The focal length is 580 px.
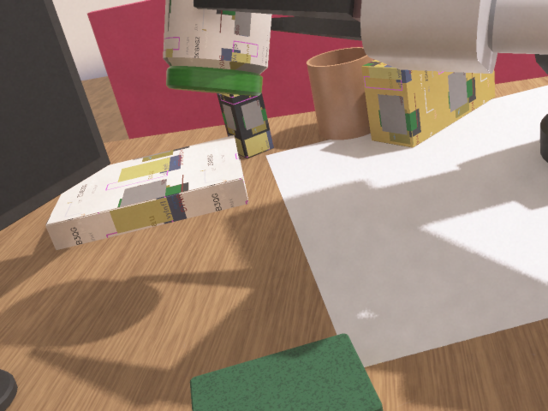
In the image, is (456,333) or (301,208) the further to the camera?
(301,208)

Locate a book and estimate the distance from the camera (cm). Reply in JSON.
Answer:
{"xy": [150, 193], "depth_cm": 60.3}

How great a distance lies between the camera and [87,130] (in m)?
0.531

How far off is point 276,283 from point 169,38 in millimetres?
202

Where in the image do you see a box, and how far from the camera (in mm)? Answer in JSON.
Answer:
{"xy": [419, 101], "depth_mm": 631}

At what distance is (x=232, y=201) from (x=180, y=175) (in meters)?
0.074

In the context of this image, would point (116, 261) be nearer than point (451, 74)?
Yes

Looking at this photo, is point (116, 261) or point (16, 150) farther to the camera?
point (116, 261)

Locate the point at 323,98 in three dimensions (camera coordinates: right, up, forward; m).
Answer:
(0.059, 0.129, 0.694)

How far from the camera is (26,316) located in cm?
49.3

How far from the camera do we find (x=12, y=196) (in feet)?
1.545

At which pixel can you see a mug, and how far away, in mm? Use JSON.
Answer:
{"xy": [340, 93], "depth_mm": 680}

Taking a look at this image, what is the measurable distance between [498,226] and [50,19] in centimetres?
41.1

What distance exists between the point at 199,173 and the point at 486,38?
1.209 ft

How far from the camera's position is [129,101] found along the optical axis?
1182 mm

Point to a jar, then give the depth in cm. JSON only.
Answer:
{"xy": [215, 49], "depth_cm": 37.2}

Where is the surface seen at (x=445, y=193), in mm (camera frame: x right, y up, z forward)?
(158, 11, 533)

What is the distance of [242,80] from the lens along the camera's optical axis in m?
0.385

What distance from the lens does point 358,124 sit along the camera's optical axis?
2.288ft

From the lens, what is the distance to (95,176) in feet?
2.241

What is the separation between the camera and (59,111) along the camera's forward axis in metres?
0.504
